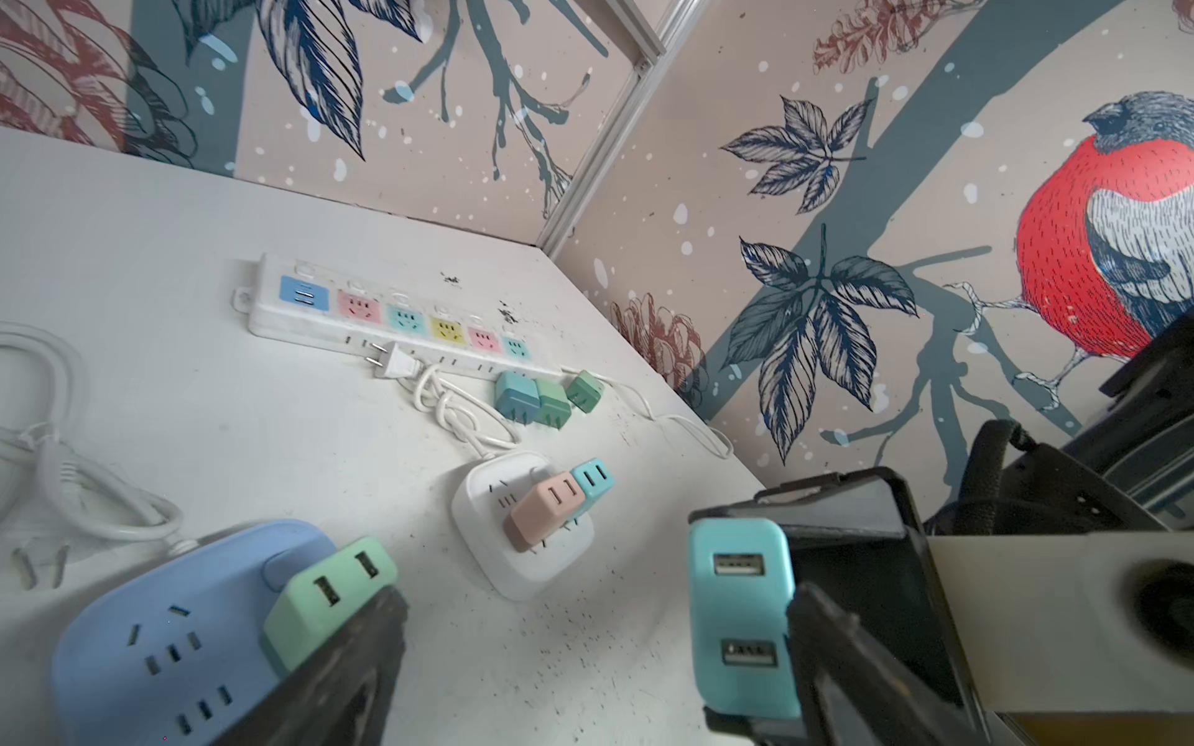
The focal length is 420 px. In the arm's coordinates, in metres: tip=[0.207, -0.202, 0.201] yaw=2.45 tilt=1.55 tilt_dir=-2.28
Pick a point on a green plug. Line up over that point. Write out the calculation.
Green plug: at (330, 594)
Spot straight below the gripper: below the picture
Gap right in the picture ≈ -0.050 m
Gap up in the picture ≈ 0.053 m
Picture right, in the arm's axes = (cos(yaw), sin(yaw)) = (cos(2.45), sin(2.45)) = (-0.770, 0.638)
Picture up, in the arm's axes = (-sin(yaw), cos(yaw)) = (-0.638, -0.770)
Move = gap right · picture right + gap up · picture up = -0.050 · (-0.770, 0.638) + 0.053 · (-0.638, -0.770) = (0.005, -0.073) m
New position = tip + move = (0.207, -0.202) + (0.005, -0.073) = (0.212, -0.275) m
Length of the move = √(0.005² + (-0.073)²) = 0.073 m
Already lined up (within 0.02 m)? 0.073 ≥ 0.02, so no
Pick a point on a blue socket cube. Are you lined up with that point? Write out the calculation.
Blue socket cube: at (162, 645)
Spot straight below the gripper: below the picture
Gap right in the picture ≈ -0.098 m
Gap up in the picture ≈ 0.041 m
Picture right, in the arm's axes = (cos(yaw), sin(yaw)) = (cos(2.45), sin(2.45)) = (-0.770, 0.638)
Picture up, in the arm's axes = (-sin(yaw), cos(yaw)) = (-0.638, -0.770)
Move = gap right · picture right + gap up · picture up = -0.098 · (-0.770, 0.638) + 0.041 · (-0.638, -0.770) = (0.049, -0.094) m
New position = tip + move = (0.207, -0.202) + (0.049, -0.094) = (0.256, -0.296) m
Length of the move = √(0.049² + (-0.094)²) = 0.106 m
Lined up (within 0.02 m)? 0.106 ≥ 0.02, so no
